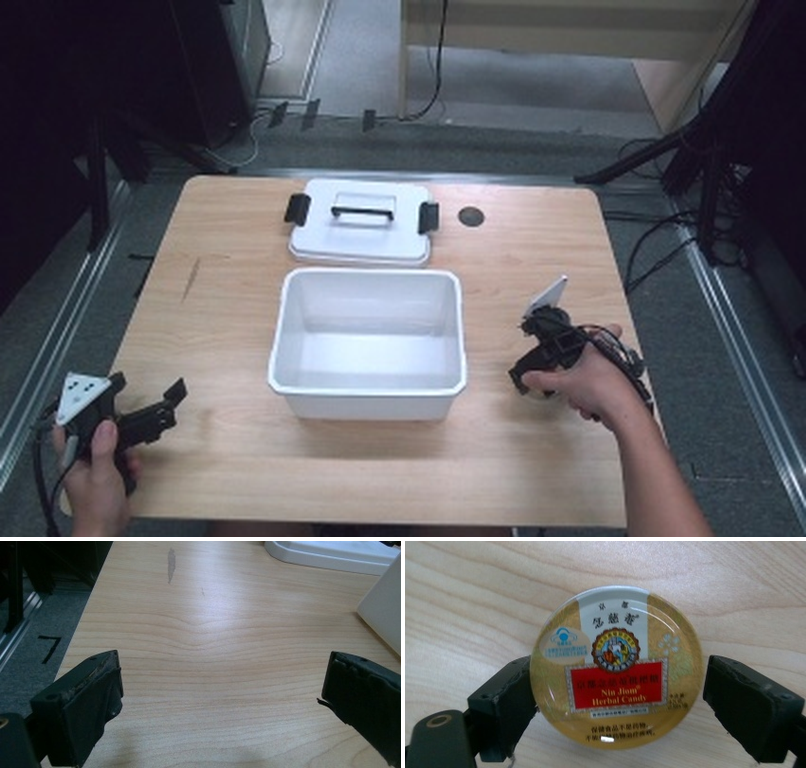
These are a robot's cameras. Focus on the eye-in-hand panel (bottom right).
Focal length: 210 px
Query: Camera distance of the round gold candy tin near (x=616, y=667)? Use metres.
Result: 0.080
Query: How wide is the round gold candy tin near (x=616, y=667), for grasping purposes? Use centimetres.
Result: 6.6
